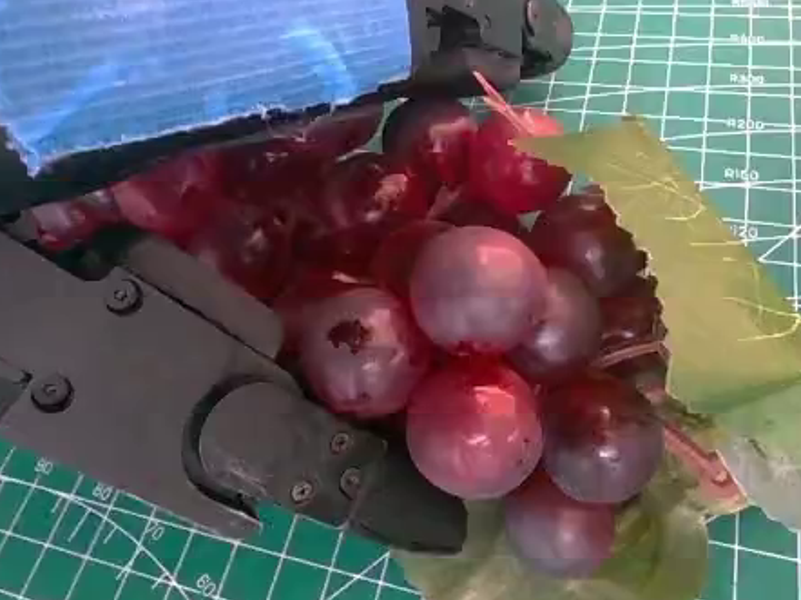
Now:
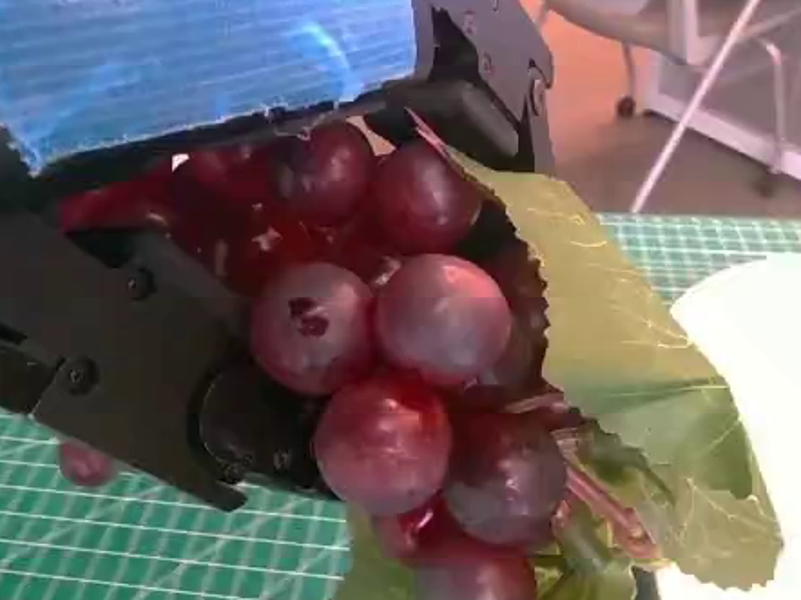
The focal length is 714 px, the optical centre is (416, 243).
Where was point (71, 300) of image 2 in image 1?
on the gripper
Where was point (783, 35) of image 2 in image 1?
out of view
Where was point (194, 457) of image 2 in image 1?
on the gripper
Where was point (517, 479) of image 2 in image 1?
moved
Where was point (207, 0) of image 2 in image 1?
moved
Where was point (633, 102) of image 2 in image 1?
out of view
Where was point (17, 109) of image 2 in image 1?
on the gripper
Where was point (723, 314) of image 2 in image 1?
out of view
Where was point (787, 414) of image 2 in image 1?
out of view
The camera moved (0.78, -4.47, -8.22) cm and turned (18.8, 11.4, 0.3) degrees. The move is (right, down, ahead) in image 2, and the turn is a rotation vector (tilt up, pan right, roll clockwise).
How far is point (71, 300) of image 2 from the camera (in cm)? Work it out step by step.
Same point in image 1: it moves with the camera, so can't triangulate
Depth by eye ≈ 7.2 cm
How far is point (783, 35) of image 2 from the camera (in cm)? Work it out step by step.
Same point in image 1: out of view, so can't triangulate
Depth by eye ≈ 175.1 cm
